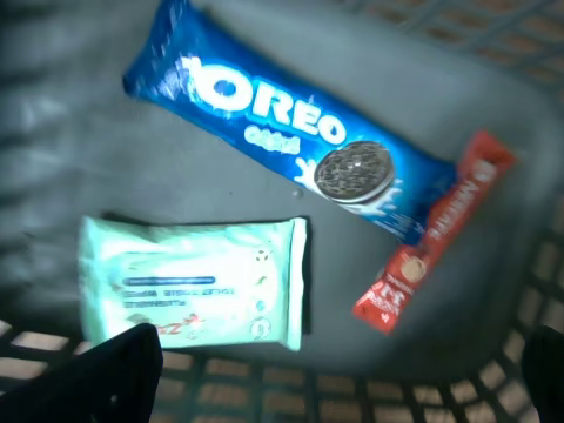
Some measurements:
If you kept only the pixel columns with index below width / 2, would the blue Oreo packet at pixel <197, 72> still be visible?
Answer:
yes
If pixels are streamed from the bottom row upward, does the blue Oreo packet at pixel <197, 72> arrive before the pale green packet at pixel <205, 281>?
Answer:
no
